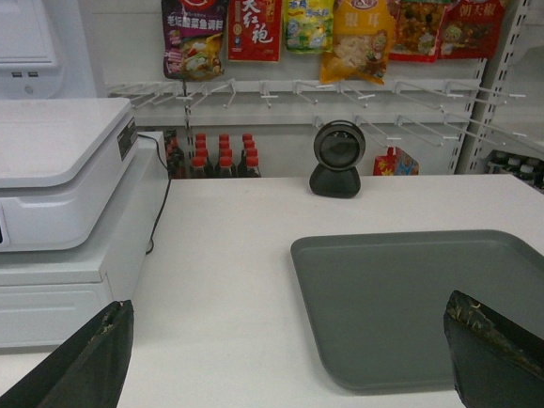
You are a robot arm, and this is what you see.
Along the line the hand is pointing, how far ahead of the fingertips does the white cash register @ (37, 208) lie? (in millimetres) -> 205 millimetres
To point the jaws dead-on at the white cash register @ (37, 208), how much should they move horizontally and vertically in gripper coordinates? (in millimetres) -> left: 186 millimetres; down: 77 millimetres
